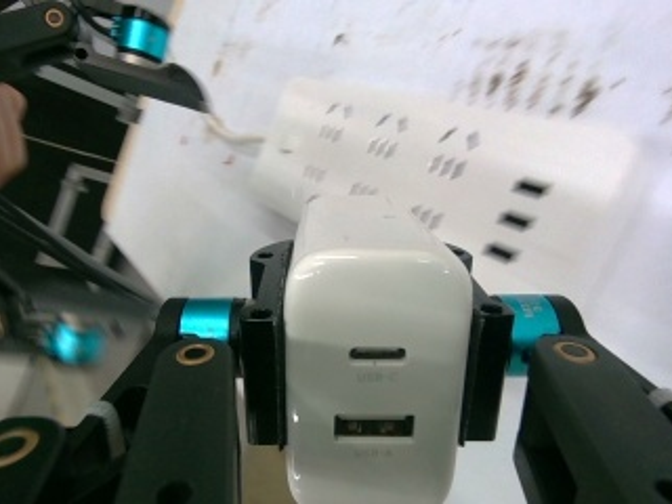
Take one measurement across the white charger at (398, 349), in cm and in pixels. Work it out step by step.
Real size ≈ 3.1 cm
Edges: (286, 349), (469, 349)
Apparent size = 469 - 286 = 183 px
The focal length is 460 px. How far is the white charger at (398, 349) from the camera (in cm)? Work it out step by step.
Distance = focal length · real size / apparent size = 460 · 3.1 / 183 = 7.8 cm
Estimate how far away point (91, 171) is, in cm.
162.3
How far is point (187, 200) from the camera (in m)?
0.430
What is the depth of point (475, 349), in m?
0.080
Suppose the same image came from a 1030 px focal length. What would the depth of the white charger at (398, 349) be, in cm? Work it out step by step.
Distance = focal length · real size / apparent size = 1030 · 3.1 / 183 = 17.4 cm
